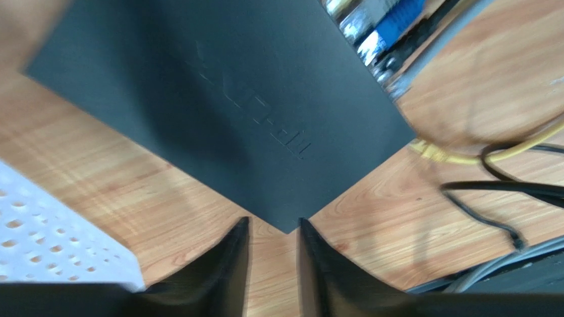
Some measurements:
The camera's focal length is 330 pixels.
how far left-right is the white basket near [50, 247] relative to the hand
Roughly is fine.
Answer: 14 centimetres left
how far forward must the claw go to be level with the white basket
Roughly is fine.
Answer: approx. 2 centimetres
